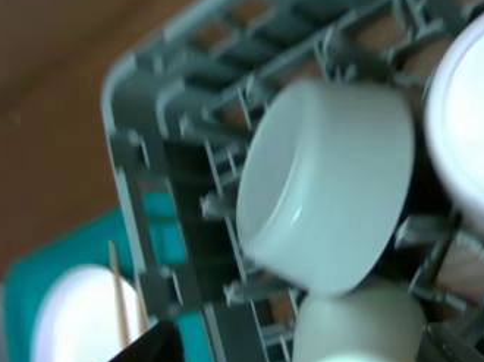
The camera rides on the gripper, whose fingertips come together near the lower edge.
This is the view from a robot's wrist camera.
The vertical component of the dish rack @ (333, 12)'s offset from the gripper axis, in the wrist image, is 1.5 inches up.
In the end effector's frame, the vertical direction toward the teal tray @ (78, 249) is down.
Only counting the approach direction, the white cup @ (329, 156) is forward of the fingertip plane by 4.6 inches.
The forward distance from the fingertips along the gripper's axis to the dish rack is 10.1 inches.
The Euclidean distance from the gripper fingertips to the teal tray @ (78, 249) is 17.4 inches.
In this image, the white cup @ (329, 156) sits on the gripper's right.
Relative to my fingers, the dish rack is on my right.
